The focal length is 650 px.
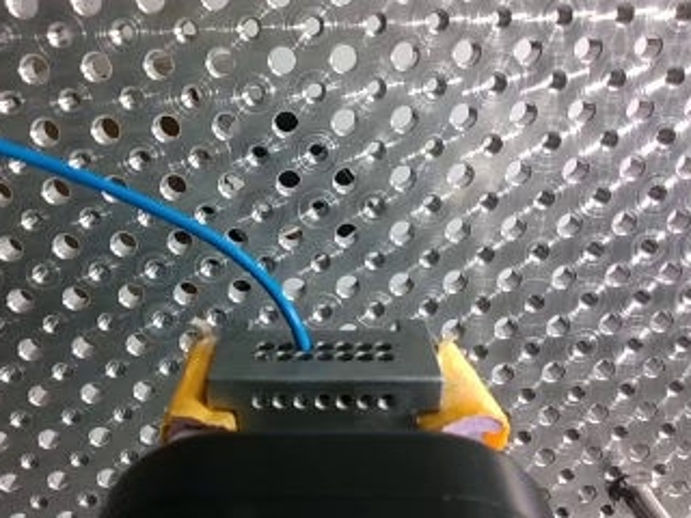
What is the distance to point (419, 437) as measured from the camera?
3.20 inches

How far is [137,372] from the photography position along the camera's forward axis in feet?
0.806

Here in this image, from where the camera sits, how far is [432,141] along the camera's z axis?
0.226 m

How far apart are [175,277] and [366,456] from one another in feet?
0.557

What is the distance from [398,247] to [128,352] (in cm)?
10.9

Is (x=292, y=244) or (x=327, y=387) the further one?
(x=292, y=244)

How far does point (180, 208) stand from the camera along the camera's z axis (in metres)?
0.226

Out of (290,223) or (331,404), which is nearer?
(331,404)

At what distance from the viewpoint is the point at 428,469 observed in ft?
0.252

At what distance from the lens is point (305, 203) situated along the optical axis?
229 millimetres

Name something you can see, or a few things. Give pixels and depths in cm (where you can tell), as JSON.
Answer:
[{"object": "grey connector", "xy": [324, 365], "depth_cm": 11.4}, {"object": "blue cable", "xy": [122, 195]}]

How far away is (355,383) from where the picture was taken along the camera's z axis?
110 mm

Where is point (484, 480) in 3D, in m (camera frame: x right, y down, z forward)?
(0.016, 0.026, 0.077)

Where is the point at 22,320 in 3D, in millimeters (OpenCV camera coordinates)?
(-119, 23, 235)

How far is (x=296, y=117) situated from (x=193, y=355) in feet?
0.372

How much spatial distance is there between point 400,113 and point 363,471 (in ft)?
0.536

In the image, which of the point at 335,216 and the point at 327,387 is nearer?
the point at 327,387

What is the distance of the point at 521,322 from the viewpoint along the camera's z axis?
252mm
